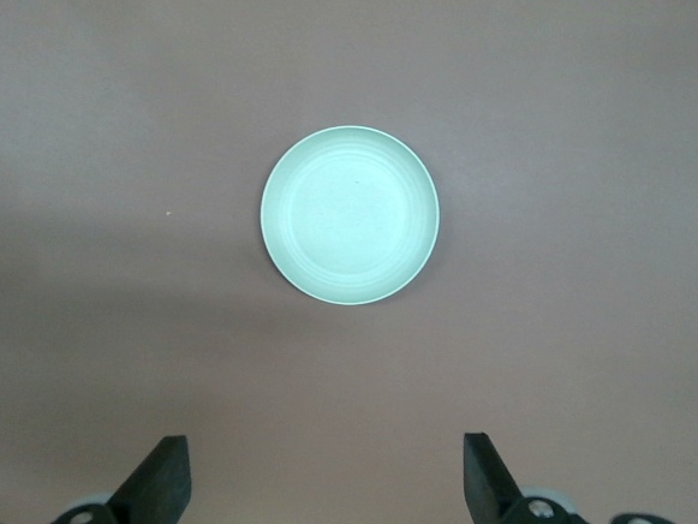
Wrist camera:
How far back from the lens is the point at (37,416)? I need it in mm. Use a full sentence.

The point at (37,416) sits 649 mm from the camera.

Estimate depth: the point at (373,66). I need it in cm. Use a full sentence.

The distance from the camera to the point at (373,66) is 59.0 cm.

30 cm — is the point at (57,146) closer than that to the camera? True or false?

false

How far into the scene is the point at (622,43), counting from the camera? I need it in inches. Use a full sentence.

The camera sees the point at (622,43) at a depth of 23.0 in.

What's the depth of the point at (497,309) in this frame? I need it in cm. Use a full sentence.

The z-distance from the camera to the point at (497,309) is 62.7 cm.

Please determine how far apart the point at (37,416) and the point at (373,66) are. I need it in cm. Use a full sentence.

In the real scene, the point at (37,416) and the point at (373,66) are separated by 66.0 cm, point to point.

